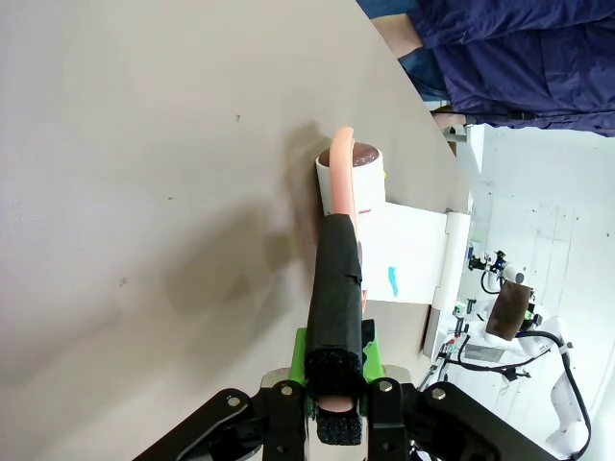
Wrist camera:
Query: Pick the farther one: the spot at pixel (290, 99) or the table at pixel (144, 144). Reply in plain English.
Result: My answer is the spot at pixel (290, 99).
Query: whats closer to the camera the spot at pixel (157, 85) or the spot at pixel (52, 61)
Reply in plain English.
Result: Should be the spot at pixel (52, 61).
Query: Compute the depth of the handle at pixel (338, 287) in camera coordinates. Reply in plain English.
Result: It's 12.8 centimetres away.
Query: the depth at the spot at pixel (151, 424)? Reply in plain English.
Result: Depth: 14.6 centimetres.
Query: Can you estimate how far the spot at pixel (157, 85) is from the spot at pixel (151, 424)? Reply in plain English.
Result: They're about 15.8 centimetres apart.
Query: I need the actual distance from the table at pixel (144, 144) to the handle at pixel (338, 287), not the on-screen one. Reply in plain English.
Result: I'd say 9.5 centimetres.
